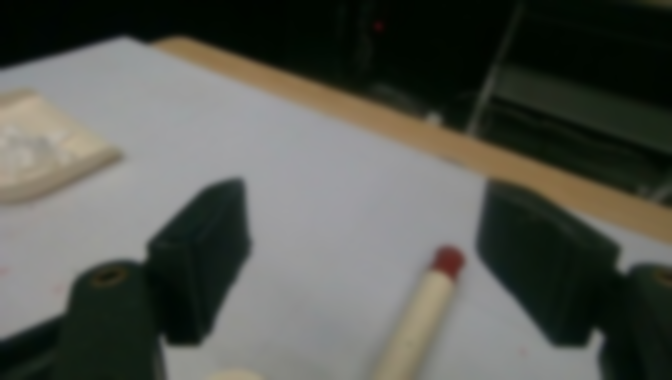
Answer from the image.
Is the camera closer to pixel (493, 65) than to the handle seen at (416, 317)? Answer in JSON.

{"answer": false}

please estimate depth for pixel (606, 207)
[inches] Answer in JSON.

{"answer_in": 13.6}

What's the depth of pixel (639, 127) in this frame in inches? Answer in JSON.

{"answer_in": 49.9}

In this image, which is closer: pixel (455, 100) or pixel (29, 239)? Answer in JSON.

{"answer": "pixel (29, 239)"}

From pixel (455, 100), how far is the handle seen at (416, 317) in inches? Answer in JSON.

{"answer_in": 63.6}

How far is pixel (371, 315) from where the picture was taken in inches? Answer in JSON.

{"answer_in": 8.9}

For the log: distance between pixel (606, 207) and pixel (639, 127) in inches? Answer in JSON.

{"answer_in": 50.4}

